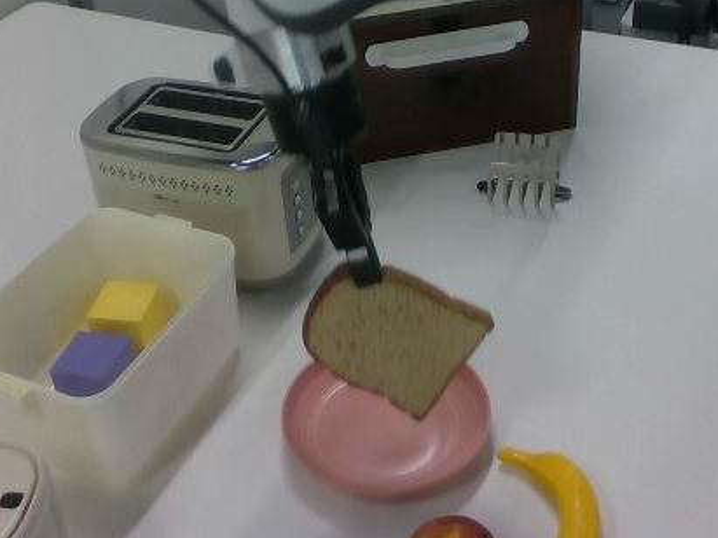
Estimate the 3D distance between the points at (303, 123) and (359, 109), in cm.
4.7
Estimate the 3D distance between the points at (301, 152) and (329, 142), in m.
0.024
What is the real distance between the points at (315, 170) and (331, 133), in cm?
3.1
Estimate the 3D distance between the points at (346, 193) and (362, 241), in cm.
4.0
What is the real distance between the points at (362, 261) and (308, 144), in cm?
11.3
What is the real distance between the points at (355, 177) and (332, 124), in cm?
5.2
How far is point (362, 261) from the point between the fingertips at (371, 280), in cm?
3.1
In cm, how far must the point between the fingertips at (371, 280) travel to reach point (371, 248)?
3.4
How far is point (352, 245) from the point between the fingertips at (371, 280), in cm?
5.9
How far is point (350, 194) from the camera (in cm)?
82.7
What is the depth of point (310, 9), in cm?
65.9
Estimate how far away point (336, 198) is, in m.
0.798
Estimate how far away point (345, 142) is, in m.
0.808
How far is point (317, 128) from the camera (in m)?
0.801
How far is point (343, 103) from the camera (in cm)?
80.4
